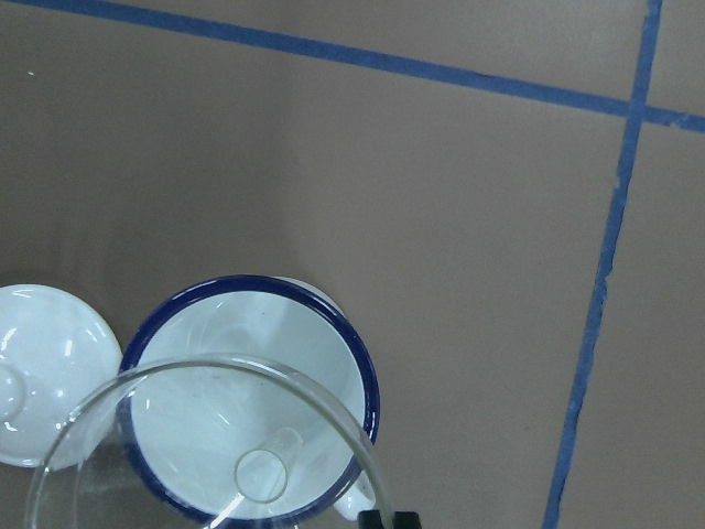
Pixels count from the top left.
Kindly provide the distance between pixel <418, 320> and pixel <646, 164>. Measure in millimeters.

~166 mm

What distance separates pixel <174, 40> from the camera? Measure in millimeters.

~297 mm

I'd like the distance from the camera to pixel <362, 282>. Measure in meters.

~0.308 m

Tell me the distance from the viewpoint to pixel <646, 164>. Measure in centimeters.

~30.6 cm

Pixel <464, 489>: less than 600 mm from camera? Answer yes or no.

Yes

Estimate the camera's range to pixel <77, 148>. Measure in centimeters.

~30.0 cm

